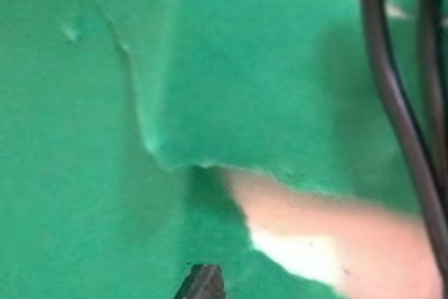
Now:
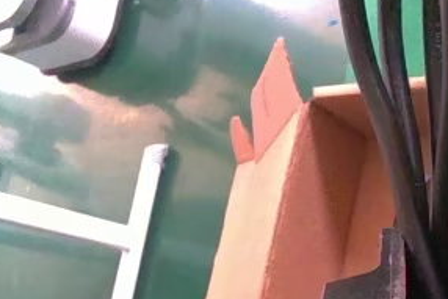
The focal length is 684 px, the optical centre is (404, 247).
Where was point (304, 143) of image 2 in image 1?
out of view
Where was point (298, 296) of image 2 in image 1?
out of view
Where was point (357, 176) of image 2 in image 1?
out of view
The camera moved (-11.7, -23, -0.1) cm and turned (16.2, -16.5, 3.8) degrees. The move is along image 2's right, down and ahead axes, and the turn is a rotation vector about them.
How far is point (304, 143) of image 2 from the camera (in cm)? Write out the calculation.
Same point in image 1: out of view, so can't triangulate
Depth by eye ≈ 38.3 cm
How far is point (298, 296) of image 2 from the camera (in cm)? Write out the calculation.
Same point in image 1: out of view, so can't triangulate
Depth by eye ≈ 38.8 cm
